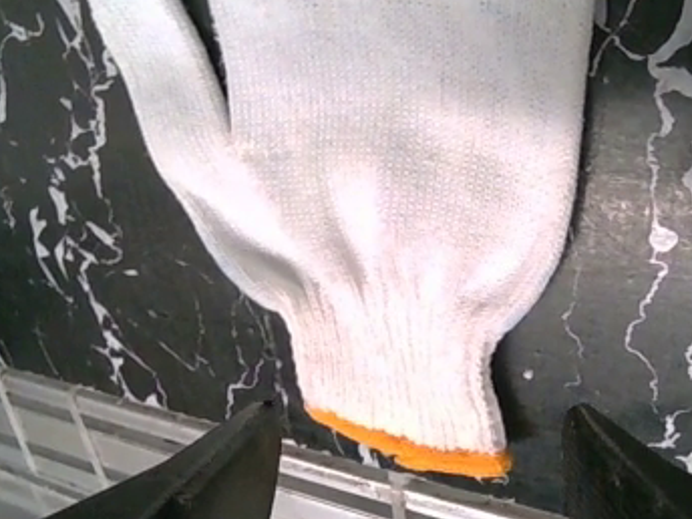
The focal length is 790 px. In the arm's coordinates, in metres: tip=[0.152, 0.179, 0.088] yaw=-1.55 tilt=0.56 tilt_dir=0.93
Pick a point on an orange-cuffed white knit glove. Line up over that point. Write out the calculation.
Orange-cuffed white knit glove: pixel (383, 127)
Where the gripper would land: (545, 269)
Gap right in the image ~ -0.047 m
Gap up in the image ~ 0.030 m
Image right, in the arm's axes = (cos(yaw), sin(yaw)) = (cos(-1.55), sin(-1.55)) = (0.021, -1.000)
Image up, in the arm's axes = (-sin(yaw), cos(yaw)) = (1.000, 0.021)
Move = gap right * image right + gap up * image up = -0.047 * (0.021, -1.000) + 0.030 * (1.000, 0.021) = (0.029, 0.048) m
Goal = tip + move = (0.152, 0.179) + (0.029, 0.048) = (0.181, 0.227) m
Length of the move = sqrt(0.029**2 + 0.048**2) = 0.056 m
Lined up already (within 0.02 m)? 0.056 >= 0.02, so no
